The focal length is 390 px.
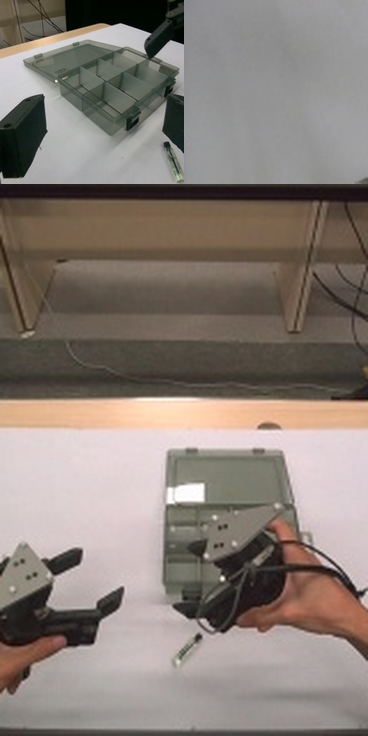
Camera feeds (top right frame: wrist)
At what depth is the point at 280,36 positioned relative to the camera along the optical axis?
0.29m

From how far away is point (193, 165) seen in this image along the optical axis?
22.6 cm

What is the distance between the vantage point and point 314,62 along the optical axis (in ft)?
0.92

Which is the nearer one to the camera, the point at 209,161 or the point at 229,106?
the point at 209,161

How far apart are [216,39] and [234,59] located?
2.3 cm

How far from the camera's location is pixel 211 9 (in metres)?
0.31

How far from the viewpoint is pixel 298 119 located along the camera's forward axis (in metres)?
0.25

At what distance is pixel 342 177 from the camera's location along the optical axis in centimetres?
22.5

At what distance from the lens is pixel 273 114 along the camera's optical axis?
25.1cm

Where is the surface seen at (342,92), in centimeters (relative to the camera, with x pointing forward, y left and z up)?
(26.5, -4.6, -0.1)

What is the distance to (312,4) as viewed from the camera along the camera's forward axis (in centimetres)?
31.8

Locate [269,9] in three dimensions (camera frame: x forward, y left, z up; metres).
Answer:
(0.312, 0.005, 0.064)

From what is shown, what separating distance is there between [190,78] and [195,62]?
15 millimetres

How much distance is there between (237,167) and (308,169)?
4.2 cm

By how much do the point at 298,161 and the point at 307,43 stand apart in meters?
0.10

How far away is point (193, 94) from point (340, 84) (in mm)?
101

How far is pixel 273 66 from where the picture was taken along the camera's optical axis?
277mm

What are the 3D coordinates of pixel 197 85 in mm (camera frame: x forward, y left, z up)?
(263, 53, 4)

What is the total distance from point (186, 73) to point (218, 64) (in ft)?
0.07

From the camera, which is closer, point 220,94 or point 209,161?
point 209,161
